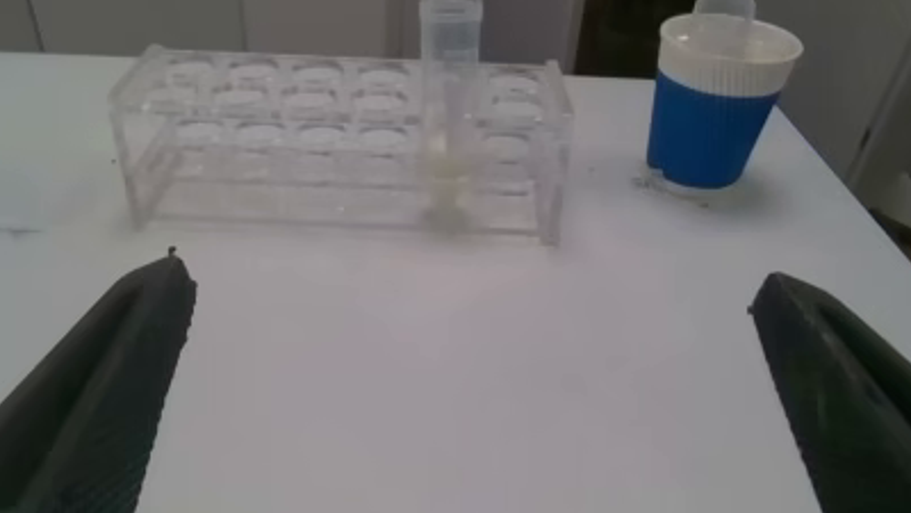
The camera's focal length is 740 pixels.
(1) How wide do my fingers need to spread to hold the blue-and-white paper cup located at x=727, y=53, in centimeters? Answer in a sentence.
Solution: Measured across, the blue-and-white paper cup located at x=727, y=53 comes to 6.5 cm.
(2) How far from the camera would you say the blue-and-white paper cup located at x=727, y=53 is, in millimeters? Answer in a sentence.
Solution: From the lens, the blue-and-white paper cup located at x=727, y=53 is about 404 mm away.
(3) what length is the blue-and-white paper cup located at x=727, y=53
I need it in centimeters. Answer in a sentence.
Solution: Judging from the image, the blue-and-white paper cup located at x=727, y=53 is about 9.7 cm long.
